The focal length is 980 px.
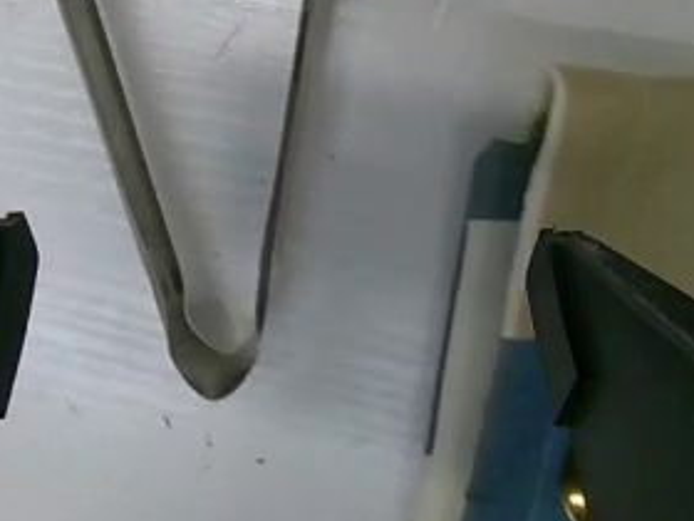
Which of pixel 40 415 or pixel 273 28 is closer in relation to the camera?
pixel 273 28

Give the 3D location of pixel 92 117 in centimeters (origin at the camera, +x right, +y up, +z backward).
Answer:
(-6.1, 3.4, -23.0)

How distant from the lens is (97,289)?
9.58 inches

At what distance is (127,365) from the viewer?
24.9cm

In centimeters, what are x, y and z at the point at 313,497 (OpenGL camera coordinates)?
(-0.9, -5.9, -25.7)

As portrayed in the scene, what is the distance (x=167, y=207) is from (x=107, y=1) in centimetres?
5.1

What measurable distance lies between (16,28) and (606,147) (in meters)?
0.138

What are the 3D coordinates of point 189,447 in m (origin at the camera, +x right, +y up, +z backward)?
(-0.040, -0.047, -0.255)

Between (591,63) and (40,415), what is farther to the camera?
(40,415)

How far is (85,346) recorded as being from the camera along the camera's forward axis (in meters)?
0.248

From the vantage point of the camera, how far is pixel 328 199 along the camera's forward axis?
233mm

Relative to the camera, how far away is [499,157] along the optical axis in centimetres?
22.0

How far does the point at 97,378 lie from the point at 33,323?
2.1cm

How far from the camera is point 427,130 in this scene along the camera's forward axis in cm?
22.6

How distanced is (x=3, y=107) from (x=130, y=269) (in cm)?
5.0

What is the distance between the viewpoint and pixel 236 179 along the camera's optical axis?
0.233 meters

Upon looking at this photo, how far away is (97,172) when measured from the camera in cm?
23.4

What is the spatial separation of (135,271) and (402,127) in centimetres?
7.5

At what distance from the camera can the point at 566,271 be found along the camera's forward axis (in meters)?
0.142

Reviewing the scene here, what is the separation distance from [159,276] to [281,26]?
0.225 ft

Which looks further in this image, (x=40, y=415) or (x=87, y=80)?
(x=40, y=415)
